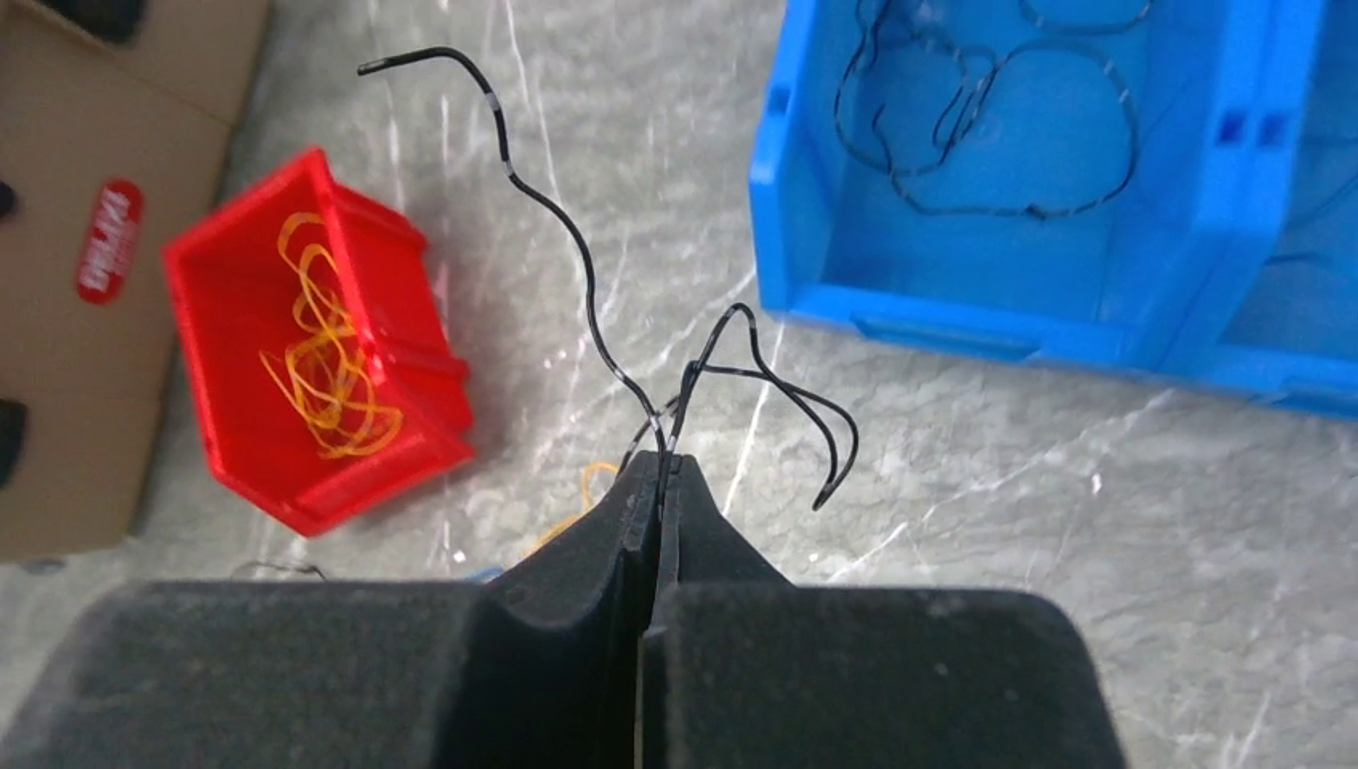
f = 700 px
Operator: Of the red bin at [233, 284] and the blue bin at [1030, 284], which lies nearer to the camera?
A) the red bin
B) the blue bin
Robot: B
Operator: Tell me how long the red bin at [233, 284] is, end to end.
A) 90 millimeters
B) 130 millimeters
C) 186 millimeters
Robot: C
